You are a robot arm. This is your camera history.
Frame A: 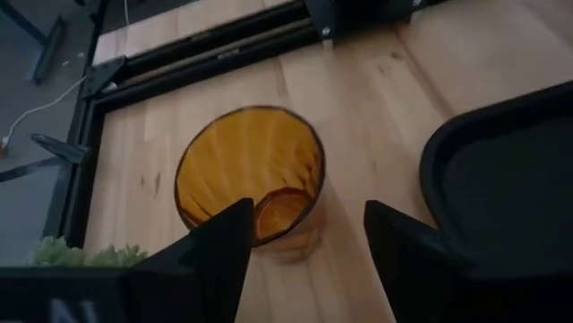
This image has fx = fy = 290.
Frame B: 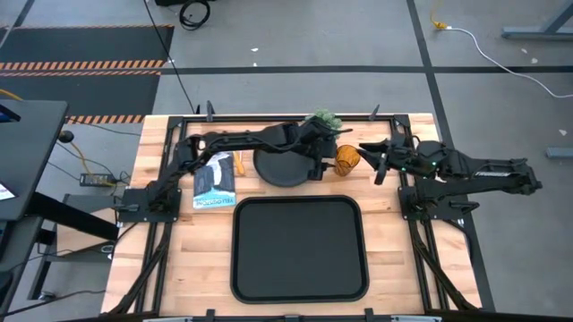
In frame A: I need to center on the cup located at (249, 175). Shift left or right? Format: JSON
{"result": "left"}
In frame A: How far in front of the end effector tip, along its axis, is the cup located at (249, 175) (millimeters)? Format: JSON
{"result_mm": 109}
